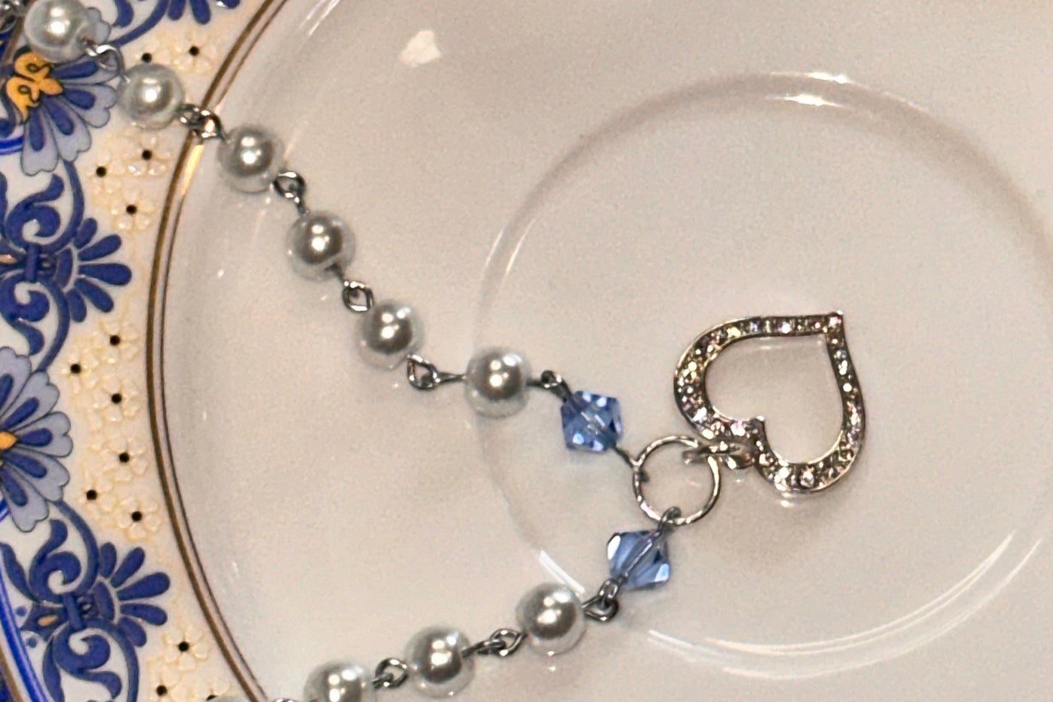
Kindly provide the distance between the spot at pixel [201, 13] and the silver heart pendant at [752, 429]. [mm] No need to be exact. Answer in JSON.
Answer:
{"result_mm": 66}
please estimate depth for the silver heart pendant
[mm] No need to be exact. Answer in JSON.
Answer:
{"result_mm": 303}
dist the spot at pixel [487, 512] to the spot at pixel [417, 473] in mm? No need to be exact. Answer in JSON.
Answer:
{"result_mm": 8}
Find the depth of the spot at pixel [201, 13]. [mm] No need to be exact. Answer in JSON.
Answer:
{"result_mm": 308}
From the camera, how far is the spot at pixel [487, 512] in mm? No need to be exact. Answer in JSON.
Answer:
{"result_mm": 306}
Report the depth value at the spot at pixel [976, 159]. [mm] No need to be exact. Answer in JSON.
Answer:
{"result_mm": 307}
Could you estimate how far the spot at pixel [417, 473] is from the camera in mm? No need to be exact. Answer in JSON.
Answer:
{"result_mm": 305}
